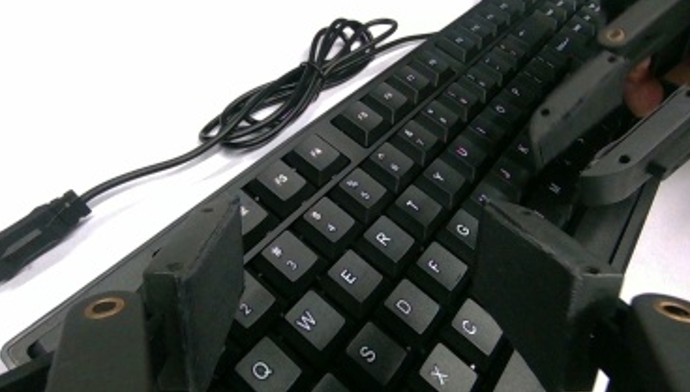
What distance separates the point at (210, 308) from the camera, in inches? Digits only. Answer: 3.0
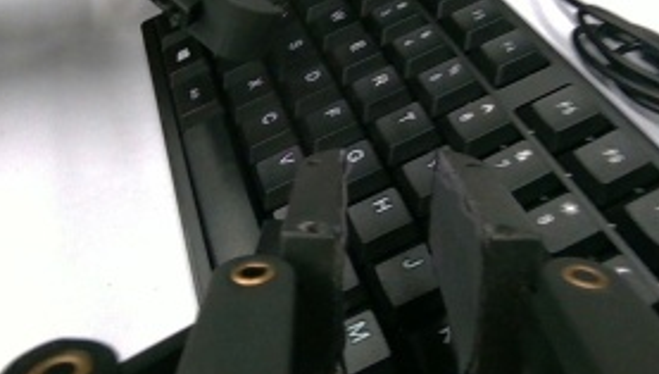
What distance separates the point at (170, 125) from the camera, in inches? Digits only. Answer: 7.3
